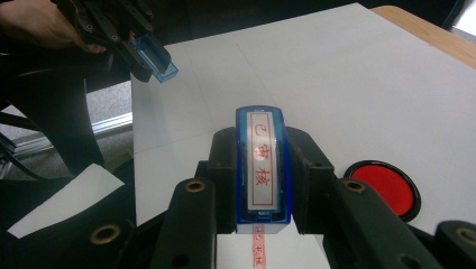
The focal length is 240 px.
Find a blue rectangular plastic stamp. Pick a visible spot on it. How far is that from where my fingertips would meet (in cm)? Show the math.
Where the fingertips would meet: at (256, 148), depth: about 11.2 cm
Blue rectangular plastic stamp: at (263, 181), depth: about 8.8 cm
Ahead = object depth - fingertip depth = 8.8 - 11.2 = -2.4 cm
Right of the fingertips: about 0.0 cm
Down from the fingertips: about 1.0 cm
Total distance = sqrt(ahead^2 + right^2 + down^2) = sqrt((-2.4)^2 + 0.0^2 + 1.0^2) = 2.6 cm
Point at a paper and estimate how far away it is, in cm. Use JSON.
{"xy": [94, 183], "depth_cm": 30.4}
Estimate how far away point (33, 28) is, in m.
0.278
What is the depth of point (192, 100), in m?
0.364
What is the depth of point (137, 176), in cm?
28.5
